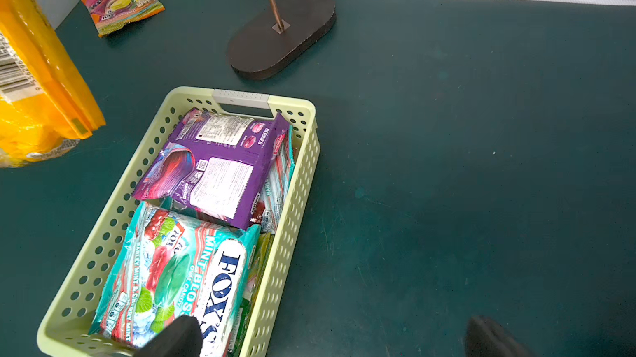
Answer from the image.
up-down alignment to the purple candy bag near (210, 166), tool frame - down by 5.1 cm
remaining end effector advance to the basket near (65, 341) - 10.5 cm
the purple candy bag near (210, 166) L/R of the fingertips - left
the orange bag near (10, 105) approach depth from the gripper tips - 14.2 cm
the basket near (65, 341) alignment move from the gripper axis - left by 25.1 cm and down by 16.2 cm
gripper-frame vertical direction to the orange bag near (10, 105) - up
